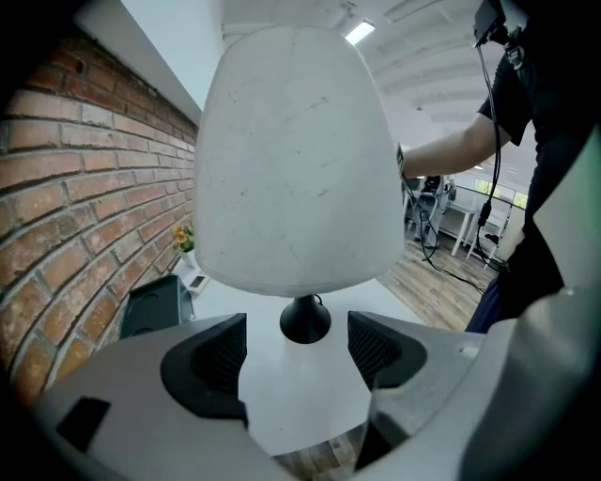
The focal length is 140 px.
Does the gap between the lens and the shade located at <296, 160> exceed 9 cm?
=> no
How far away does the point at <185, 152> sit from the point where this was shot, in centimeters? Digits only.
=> 62.2
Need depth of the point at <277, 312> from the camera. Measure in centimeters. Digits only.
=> 28.2
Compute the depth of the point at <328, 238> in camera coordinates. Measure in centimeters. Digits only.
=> 7.5
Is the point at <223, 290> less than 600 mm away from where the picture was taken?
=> yes
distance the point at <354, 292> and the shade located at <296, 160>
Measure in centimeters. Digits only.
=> 33.0
